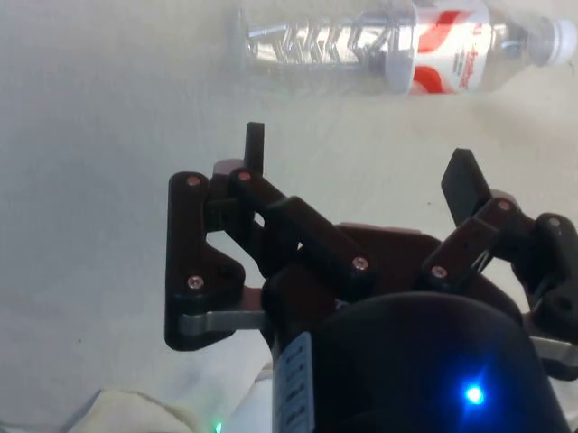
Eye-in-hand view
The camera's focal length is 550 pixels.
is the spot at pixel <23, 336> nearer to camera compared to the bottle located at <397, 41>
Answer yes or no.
no
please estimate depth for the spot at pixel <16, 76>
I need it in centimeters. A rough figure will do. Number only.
40
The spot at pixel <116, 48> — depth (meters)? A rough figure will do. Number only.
0.39
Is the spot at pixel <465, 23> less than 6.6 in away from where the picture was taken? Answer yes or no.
no
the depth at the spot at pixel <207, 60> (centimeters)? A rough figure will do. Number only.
40
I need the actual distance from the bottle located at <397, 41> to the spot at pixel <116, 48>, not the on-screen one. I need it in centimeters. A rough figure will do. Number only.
19
